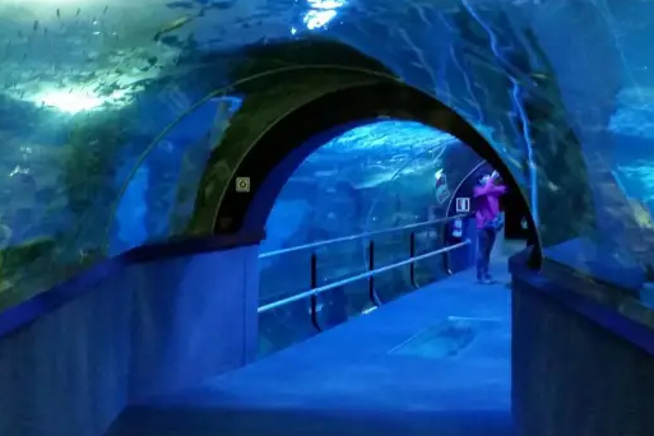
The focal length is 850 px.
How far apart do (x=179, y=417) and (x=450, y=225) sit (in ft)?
50.3

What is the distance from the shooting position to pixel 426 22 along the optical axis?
5.43 metres

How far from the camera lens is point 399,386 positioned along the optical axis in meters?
6.88

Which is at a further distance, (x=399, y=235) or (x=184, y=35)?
(x=399, y=235)

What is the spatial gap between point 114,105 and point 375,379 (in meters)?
3.09

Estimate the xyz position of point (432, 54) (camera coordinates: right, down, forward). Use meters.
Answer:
(0.77, -1.20, 6.13)

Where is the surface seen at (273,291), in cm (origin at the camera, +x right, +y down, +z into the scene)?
(-105, 144, 1705)

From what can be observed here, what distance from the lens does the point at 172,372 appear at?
6.64m

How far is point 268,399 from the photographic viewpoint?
6.25m

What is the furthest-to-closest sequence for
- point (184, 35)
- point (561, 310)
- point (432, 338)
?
point (432, 338), point (184, 35), point (561, 310)

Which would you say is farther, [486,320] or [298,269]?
[298,269]

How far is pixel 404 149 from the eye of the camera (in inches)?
657

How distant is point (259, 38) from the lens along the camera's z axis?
638 centimetres

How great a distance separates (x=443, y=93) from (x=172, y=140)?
2450 millimetres

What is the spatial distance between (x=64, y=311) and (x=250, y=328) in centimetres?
443

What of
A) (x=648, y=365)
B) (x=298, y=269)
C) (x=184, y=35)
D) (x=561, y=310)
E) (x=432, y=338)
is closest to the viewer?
(x=648, y=365)

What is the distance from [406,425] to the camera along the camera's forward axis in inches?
213

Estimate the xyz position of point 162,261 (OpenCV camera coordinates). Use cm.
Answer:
(-122, 32, 644)

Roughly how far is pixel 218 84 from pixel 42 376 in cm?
377

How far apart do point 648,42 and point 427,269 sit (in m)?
15.2

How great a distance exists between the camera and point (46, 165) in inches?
239

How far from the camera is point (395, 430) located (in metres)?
5.28

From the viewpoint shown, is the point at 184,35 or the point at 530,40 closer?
the point at 530,40
